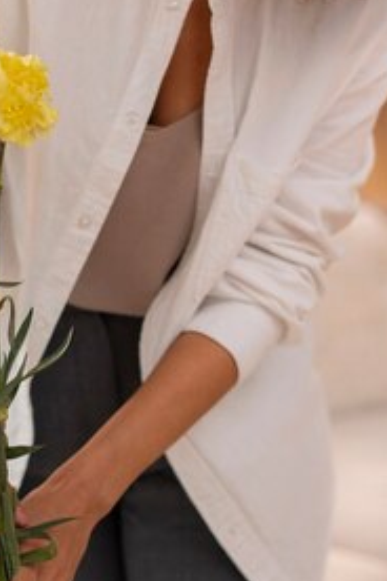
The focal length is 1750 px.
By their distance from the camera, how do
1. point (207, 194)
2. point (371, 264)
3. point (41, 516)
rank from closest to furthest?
point (41, 516)
point (207, 194)
point (371, 264)

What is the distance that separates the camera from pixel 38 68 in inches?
41.9

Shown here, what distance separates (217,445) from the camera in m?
1.63

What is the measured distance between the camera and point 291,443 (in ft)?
5.58

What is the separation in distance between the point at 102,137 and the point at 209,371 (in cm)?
23

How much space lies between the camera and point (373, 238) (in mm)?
3396

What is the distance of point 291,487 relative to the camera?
1702 mm

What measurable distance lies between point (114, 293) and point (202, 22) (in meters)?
0.27

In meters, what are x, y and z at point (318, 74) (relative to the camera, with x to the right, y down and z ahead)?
(0.11, -0.19, 1.58)

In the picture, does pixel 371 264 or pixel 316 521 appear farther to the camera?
pixel 371 264

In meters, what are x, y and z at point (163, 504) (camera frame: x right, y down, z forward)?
(-0.03, 0.20, 1.64)

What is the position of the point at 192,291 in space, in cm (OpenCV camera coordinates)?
(0, 0, 156)

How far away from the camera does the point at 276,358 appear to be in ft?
5.55

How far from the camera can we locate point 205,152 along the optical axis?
5.19 ft

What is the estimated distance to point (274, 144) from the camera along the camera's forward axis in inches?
62.1

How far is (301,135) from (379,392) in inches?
66.1

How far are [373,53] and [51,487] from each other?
1.75 feet

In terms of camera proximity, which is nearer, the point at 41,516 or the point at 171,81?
the point at 41,516

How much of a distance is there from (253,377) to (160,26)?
0.35 meters

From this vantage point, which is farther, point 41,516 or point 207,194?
point 207,194

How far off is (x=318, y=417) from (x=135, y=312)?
24 cm

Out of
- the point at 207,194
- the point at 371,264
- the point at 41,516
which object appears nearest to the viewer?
the point at 41,516

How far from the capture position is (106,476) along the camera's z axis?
141 cm
